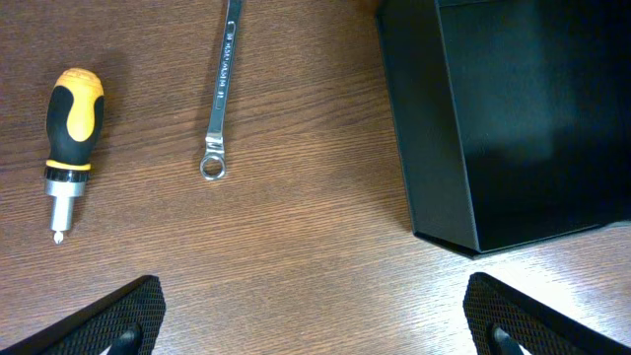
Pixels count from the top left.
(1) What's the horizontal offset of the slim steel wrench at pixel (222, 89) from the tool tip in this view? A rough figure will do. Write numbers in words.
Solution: left by seven centimetres
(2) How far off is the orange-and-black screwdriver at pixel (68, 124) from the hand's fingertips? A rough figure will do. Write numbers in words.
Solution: twenty centimetres
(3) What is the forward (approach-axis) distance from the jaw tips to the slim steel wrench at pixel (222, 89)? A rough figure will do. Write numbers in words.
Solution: sixteen centimetres
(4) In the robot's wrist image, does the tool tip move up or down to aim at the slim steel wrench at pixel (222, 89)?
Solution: up
